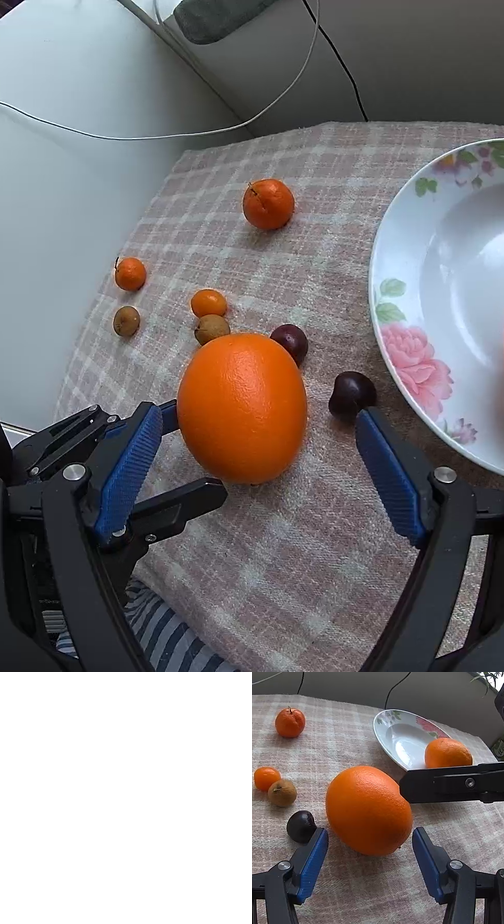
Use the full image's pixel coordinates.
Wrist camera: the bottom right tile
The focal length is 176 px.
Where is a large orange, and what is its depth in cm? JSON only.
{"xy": [369, 810], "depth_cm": 11.3}
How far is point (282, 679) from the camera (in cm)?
33.8
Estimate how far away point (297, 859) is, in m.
0.08
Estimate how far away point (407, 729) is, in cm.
29.8
